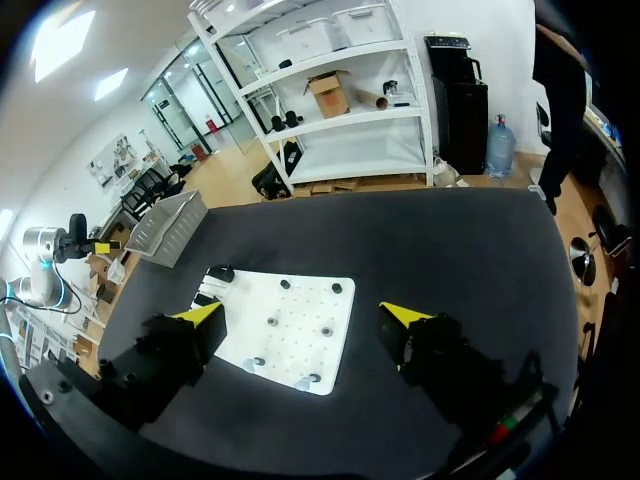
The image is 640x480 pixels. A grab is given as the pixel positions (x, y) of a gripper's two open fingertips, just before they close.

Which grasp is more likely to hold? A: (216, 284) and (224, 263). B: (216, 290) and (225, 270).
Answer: A

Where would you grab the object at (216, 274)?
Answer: [[219, 286], [230, 263]]

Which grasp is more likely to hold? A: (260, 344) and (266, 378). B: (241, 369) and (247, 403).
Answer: A

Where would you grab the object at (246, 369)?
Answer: [[251, 345], [269, 376]]

